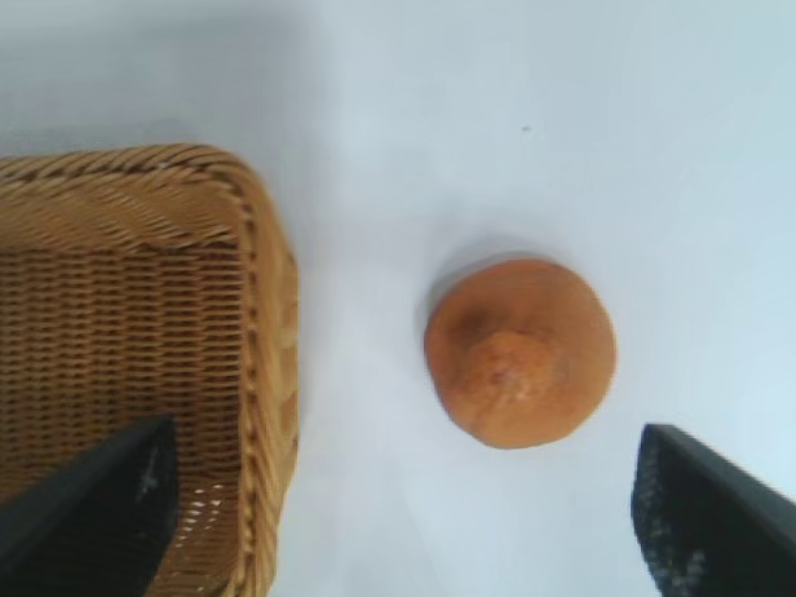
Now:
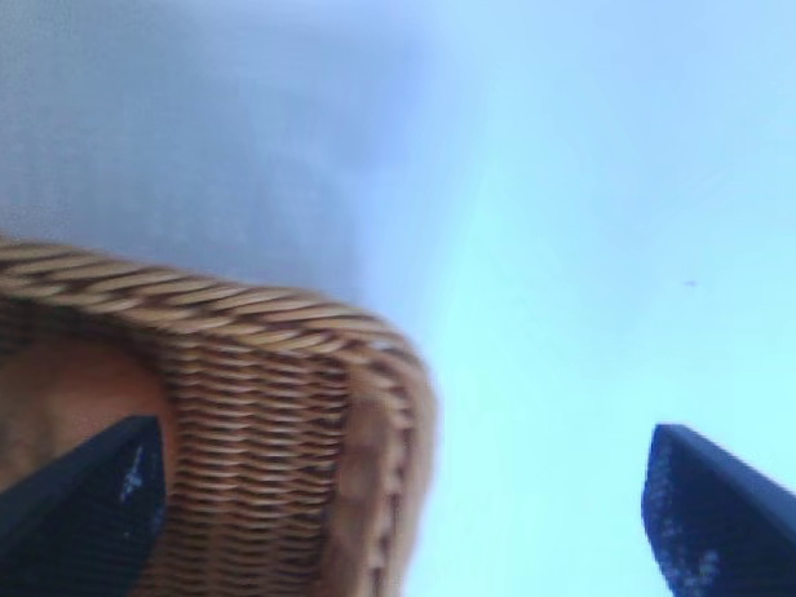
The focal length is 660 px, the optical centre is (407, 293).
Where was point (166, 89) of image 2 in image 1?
[120, 80]
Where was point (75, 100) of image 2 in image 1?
[65, 104]
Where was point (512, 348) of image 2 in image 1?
[399, 210]
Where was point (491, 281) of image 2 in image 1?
[372, 160]
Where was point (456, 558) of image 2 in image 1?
[393, 398]
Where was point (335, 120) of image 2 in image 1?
[235, 69]
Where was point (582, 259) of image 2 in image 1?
[438, 125]
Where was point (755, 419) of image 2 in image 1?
[616, 223]
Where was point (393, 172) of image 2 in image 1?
[282, 96]
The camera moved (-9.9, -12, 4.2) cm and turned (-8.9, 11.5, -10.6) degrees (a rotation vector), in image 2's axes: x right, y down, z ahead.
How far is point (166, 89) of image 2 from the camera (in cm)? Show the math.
Same point in image 1: (120, 80)
Lens distortion: small
Corrected for the turn = (120, 80) rotated by (8.9, -11.5, 10.6) degrees = (-20, -149)
Disparity in y = -149 - 89 = -238 px
Pixels from centre = -149 - 293 = -442 px
Depth = (focal length × move down - pixels from centre × move ahead) / disparity = (660 × (-12) - (-442) × 4.2) / (-238) = (-7920 - (-1856.4)) / (-238) = -6063.6 / (-238) = 25.5 cm
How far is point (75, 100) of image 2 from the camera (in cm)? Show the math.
Same point in image 1: (65, 104)
Lens distortion: small
Corrected for the turn = (65, 104) rotated by (8.9, -11.5, 10.6) degrees = (-97, -138)
Disparity in y = -138 - 100 = -238 px
Pixels from centre = -138 - 293 = -431 px
Depth = (focal length × move down - pixels from centre × move ahead) / disparity = (660 × (-12) - (-431) × 4.2) / (-238) = (-7920 - (-1810.2)) / (-238) = -6109.8 / (-238) = 25.7 cm
